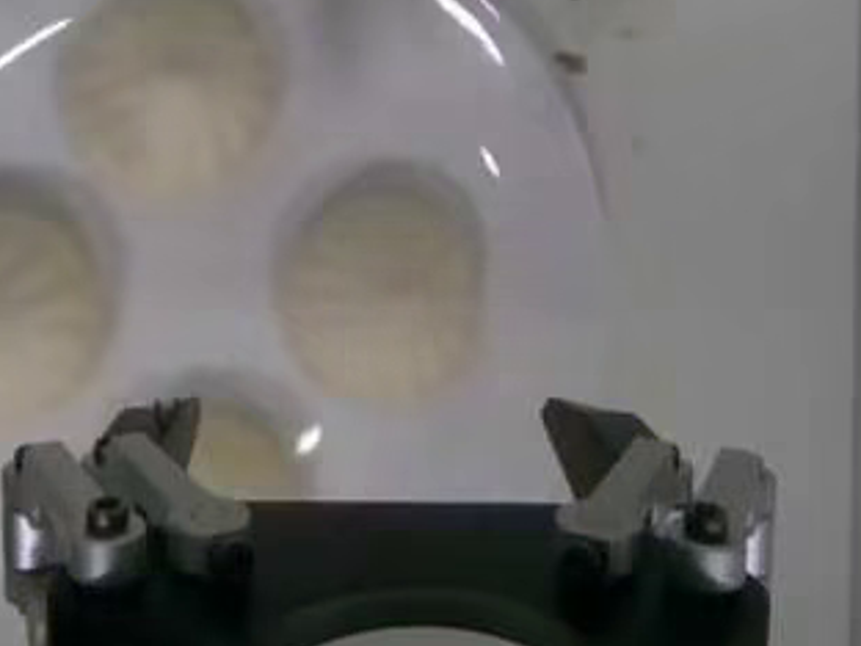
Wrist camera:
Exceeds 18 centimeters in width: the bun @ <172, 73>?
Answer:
No.
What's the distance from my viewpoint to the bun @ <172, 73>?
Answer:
13.7 inches.
